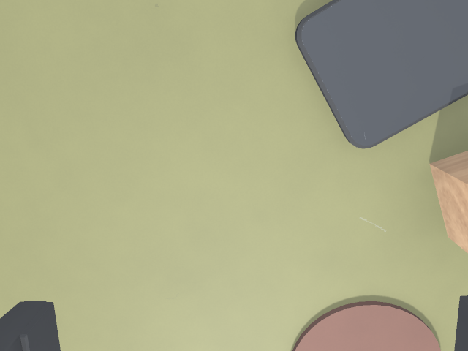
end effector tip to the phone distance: 14.8 cm
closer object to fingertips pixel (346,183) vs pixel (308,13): pixel (346,183)
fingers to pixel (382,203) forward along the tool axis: 12.4 cm
